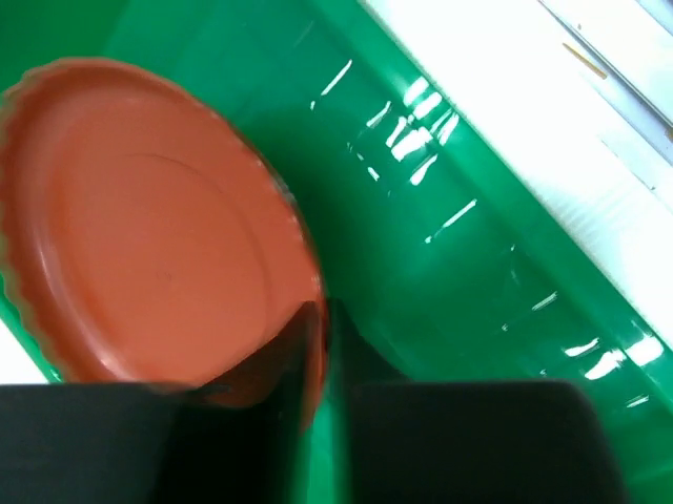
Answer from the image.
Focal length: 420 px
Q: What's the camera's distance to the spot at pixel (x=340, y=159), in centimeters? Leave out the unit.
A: 20.1
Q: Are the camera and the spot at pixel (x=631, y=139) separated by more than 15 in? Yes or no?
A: no
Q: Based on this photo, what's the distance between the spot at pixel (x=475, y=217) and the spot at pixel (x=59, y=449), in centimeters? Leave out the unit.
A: 17.7
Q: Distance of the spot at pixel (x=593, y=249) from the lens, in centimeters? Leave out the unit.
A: 17.7
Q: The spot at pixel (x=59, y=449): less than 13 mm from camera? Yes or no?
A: no
